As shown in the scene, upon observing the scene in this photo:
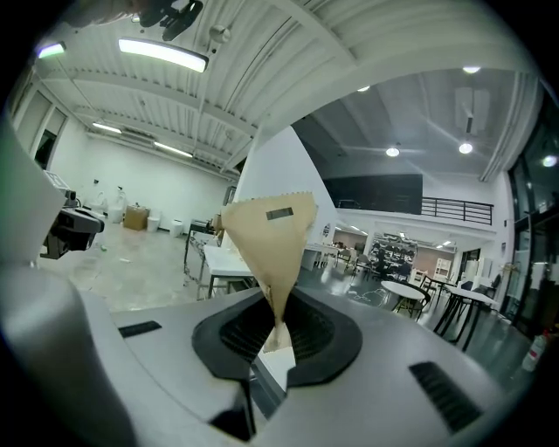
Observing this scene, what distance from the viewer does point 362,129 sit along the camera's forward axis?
488.0cm

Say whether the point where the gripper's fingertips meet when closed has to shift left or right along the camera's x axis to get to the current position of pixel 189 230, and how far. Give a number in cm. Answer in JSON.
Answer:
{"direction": "left", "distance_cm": 190.0}

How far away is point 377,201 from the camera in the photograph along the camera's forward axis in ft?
20.503

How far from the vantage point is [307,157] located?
12.208ft

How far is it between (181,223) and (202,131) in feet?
10.442

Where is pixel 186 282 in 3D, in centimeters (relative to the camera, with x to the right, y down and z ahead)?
(-150.0, 95.1, 170.1)

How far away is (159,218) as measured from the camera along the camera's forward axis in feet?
12.066

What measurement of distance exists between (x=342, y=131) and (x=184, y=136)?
21.709ft

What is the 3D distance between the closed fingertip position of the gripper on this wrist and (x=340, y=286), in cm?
332.9

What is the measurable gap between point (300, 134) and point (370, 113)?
3634mm

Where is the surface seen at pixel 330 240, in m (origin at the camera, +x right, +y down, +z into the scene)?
(1.909, 0.730, 4.986)

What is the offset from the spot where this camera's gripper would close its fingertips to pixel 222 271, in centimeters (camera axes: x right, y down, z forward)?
(-50.6, 36.9, 93.2)

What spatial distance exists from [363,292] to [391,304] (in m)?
0.683

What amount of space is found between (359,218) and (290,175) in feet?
16.030

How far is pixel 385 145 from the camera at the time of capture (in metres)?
5.054

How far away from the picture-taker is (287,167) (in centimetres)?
322.1

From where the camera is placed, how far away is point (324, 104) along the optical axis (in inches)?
44.13

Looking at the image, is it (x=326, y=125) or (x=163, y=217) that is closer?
(x=163, y=217)

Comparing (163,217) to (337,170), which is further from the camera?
(337,170)

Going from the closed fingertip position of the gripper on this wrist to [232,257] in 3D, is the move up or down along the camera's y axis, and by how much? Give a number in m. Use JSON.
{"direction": "down", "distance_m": 0.366}

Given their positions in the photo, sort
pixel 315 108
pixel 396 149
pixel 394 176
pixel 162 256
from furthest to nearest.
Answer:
pixel 394 176 > pixel 396 149 > pixel 162 256 > pixel 315 108

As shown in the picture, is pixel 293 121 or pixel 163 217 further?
pixel 163 217

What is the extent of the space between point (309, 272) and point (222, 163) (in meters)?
4.497

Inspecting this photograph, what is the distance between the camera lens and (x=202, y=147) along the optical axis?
119.44 inches

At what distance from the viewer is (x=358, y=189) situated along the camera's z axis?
7303 mm

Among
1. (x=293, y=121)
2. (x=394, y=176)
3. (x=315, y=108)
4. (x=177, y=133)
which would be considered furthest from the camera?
(x=394, y=176)

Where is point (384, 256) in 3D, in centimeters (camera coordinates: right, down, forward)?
(447.3, 149.5, 480.9)
